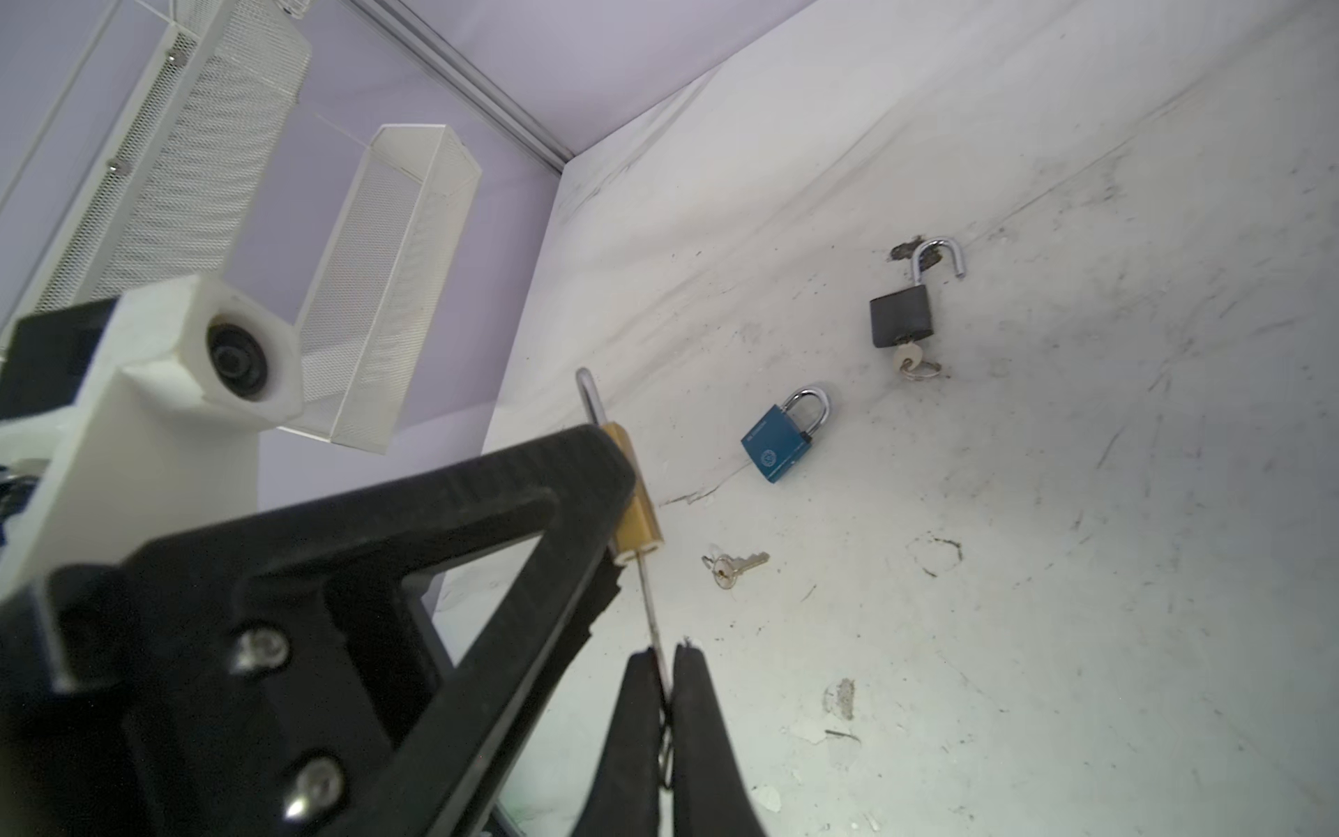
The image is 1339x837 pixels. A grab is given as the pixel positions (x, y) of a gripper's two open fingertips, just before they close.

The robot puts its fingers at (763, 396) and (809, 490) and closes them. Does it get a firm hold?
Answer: Yes

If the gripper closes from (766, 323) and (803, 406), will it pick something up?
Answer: No

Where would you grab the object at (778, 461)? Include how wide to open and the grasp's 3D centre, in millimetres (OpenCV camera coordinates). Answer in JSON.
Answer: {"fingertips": [[767, 402], [822, 462]], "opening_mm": 59, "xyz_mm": [87, 16, 312]}

